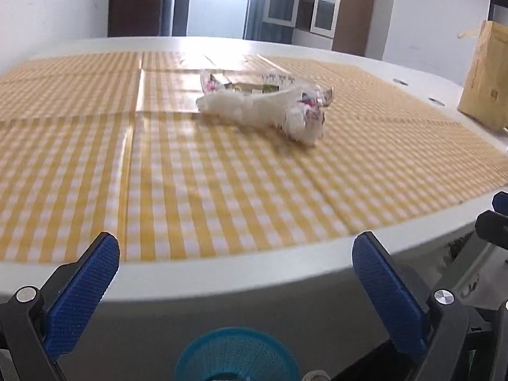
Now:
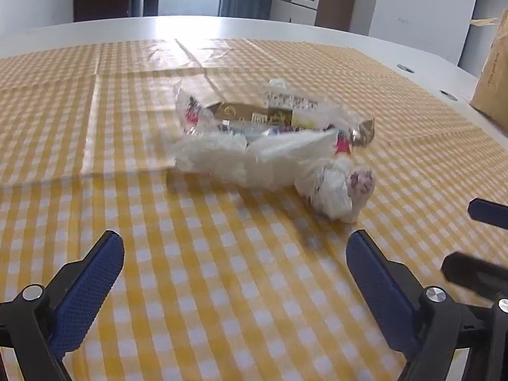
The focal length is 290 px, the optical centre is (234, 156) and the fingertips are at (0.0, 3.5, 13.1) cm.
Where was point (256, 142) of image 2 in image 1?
[249, 96]
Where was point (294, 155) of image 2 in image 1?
[272, 100]
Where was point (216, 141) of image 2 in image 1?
[224, 93]
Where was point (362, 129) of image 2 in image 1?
[325, 96]
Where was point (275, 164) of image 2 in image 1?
[260, 106]
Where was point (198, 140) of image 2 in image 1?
[213, 94]
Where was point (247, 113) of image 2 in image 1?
[249, 89]
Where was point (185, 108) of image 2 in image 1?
[206, 80]
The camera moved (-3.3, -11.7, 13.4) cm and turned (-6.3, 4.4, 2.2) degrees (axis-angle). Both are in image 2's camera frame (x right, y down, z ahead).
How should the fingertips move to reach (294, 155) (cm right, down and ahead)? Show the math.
Match in image 1: (272, 100)
Lens distortion: small
With the camera's turn undone = (272, 100) rotated by (6.3, -4.4, -2.2) degrees = (247, 66)
Parallax in y = 66 - 155 = -89 px
Pixels from centre = 66 - 156 = -90 px
Depth = (focal length * move down - pixels from centre * move ahead) / parallax = (290 * (-11.7) - (-90) * 13.4) / (-89) = (-3393 - (-1206)) / (-89) = -2187 / (-89) = 24.6 cm
Right of the camera = (x - centre x) * depth / focal length = (294 - 234) * 24.6 / 290 = 5.1 cm
Down from the camera = (y - centre y) * depth / focal length = (155 - 156) * 24.6 / 290 = -0.1 cm
Offset = (right, down, depth) - fingertips = (5.1, -0.1, 24.6) - (0.0, 3.5, 13.1) = (5.1, -3.6, 11.5) cm
Would closing now pinch that exact spot? no
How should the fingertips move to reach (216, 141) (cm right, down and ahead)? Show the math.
Match in image 1: (224, 93)
Lens distortion: small
With the camera's turn undone = (224, 93) rotated by (6.3, -4.4, -2.2) degrees = (198, 59)
Parallax in y = 59 - 141 = -82 px
Pixels from centre = 59 - 156 = -97 px
Depth = (focal length * move down - pixels from centre * move ahead) / parallax = (290 * (-11.7) - (-97) * 13.4) / (-82) = (-3393 - (-1299.8)) / (-82) = -2093.2 / (-82) = 25.5 cm
Right of the camera = (x - centre x) * depth / focal length = (216 - 234) * 25.5 / 290 = -1.6 cm
Down from the camera = (y - centre y) * depth / focal length = (141 - 156) * 25.5 / 290 = -1.3 cm
Offset = (right, down, depth) - fingertips = (-1.6, -1.3, 25.5) - (0.0, 3.5, 13.1) = (-1.6, -4.8, 12.4) cm
Would closing now pinch that exact spot? no
